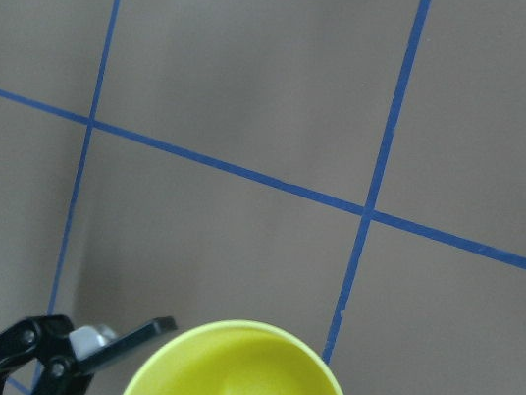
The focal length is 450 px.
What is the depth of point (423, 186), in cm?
43.3
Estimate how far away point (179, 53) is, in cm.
55.4
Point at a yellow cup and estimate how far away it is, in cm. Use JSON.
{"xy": [238, 369], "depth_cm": 21.8}
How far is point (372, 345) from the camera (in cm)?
44.8
